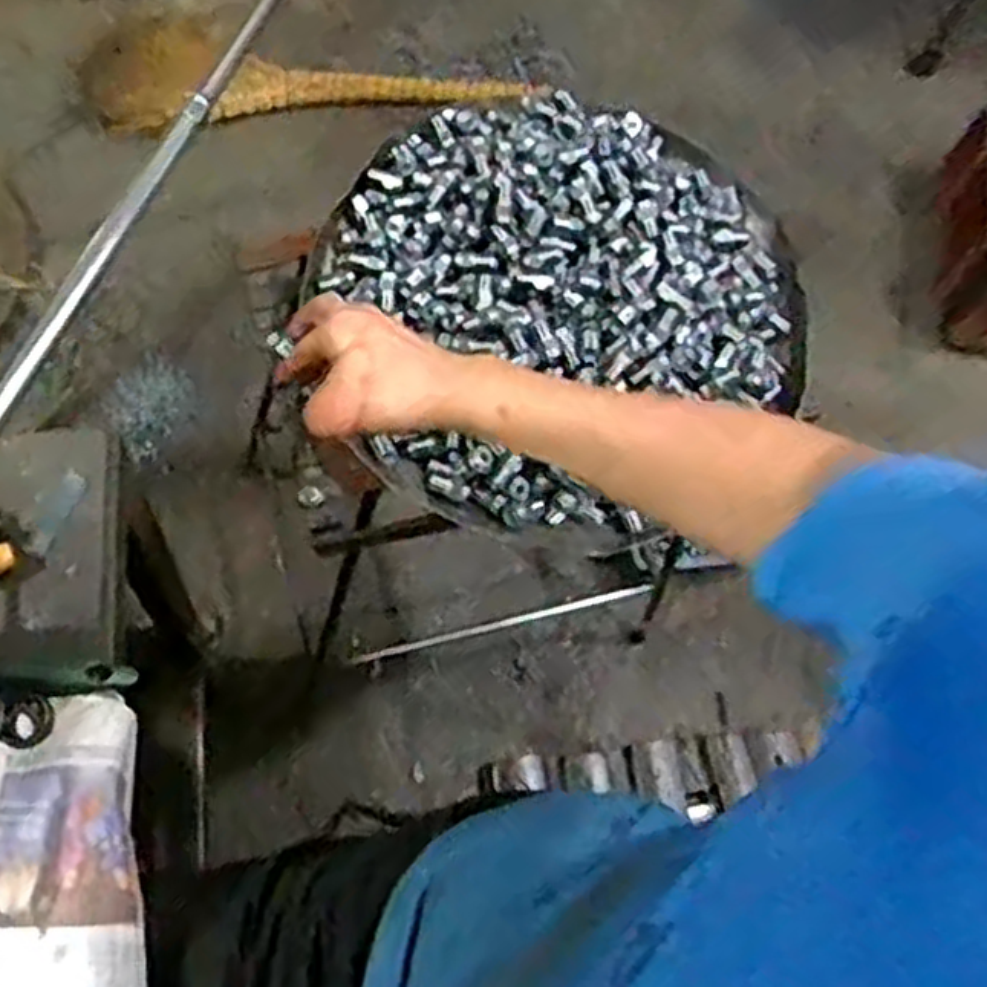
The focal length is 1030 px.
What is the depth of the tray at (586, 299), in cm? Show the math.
Endpoints: (299, 299), (804, 299)
Physical span ≈ 38.4 cm
Span in pixels = 804 − 299 = 505 px
Depth = focal length × physical span ÷ span in pixels = 1030 × 38.4 ÷ 505 = 78.3 cm
